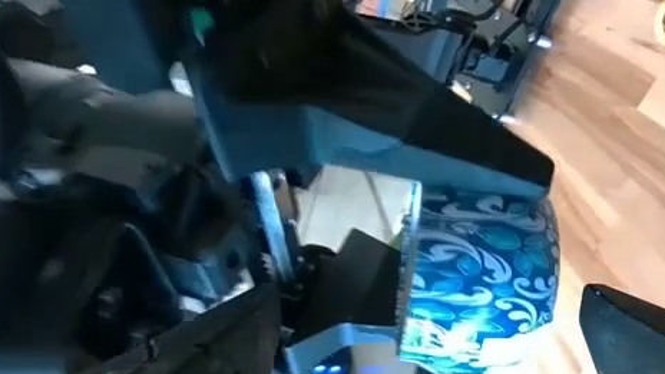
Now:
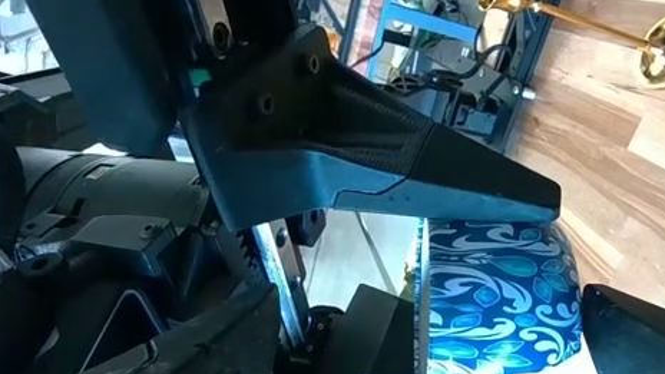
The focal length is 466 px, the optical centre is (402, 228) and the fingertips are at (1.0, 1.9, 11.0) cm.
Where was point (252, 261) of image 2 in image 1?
[248, 203]
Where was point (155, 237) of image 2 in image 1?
[154, 174]
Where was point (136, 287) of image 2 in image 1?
[134, 221]
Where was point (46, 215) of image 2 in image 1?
[46, 139]
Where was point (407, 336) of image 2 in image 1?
[392, 285]
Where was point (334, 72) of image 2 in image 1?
[341, 20]
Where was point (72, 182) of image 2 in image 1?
[71, 107]
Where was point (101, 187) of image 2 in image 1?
[99, 115]
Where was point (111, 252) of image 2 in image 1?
[110, 186]
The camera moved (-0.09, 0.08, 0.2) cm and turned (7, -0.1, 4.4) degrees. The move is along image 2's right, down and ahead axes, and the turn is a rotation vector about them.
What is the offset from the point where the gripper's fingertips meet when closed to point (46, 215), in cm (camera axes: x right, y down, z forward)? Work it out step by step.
Match in image 1: (46, 139)
Lens distortion: small
Corrected for the turn = (46, 139) rotated by (-7, 0.1, -4.4) degrees = (48, 224)
Shift in y = 224 - 215 = 9 px, too small to triangulate
Depth ≈ 14.6 cm
Right of the camera = (x - centre x) * depth / focal length = (46 - 402) * 14.6 / 466 = -11.2 cm
Down from the camera = (y - centre y) * depth / focal length = (215 - 228) * 14.6 / 466 = -0.4 cm
From the fingertips = (right, down, depth) - fingertips = (-11.2, -0.4, 14.6) - (1.0, 1.9, 11.0) = (-12.2, -2.3, 3.6) cm
Is that point where the fingertips would close? no
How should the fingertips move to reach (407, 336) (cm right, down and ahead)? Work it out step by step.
Match in image 1: (392, 285)
Lens distortion: small
Corrected for the turn = (392, 285) rotated by (-7, 0.1, -4.4) degrees = (399, 344)
Shift in x = 399 - 407 = -8 px, too small to triangulate
Depth ≈ 16.8 cm
Right of the camera = (x - centre x) * depth / focal length = (407 - 402) * 16.8 / 466 = 0.2 cm
Down from the camera = (y - centre y) * depth / focal length = (336 - 228) * 16.8 / 466 = 3.9 cm
From the fingertips = (right, down, depth) - fingertips = (0.2, 3.9, 16.8) - (1.0, 1.9, 11.0) = (-0.8, 2.0, 5.8) cm
Is that point where the fingertips would close? no
